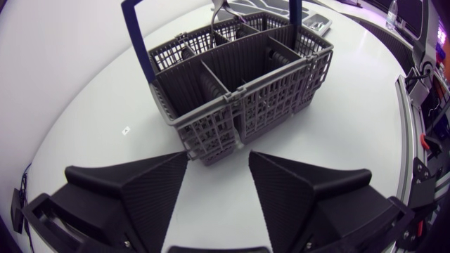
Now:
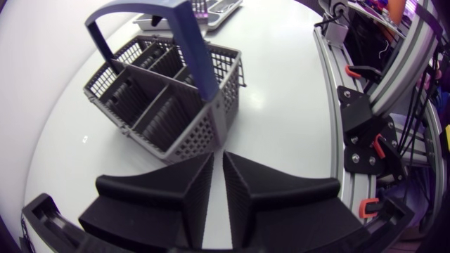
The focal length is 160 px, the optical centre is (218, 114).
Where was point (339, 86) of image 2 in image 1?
[415, 158]
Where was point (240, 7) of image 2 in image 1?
[330, 29]
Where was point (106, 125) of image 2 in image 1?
[159, 125]
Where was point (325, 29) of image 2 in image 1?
[411, 85]
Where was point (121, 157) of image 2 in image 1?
hidden
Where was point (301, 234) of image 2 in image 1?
on the gripper
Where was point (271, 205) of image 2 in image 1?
on the gripper
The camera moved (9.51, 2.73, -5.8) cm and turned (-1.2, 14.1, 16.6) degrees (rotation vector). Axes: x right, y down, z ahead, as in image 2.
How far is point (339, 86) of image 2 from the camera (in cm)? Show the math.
In image 1: (415, 158)
Lens distortion: too large to triangulate
Estimated depth ≈ 22.8 cm
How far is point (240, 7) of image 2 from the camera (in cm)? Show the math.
In image 1: (330, 29)
Lens distortion: too large to triangulate
Estimated depth ≈ 53.6 cm
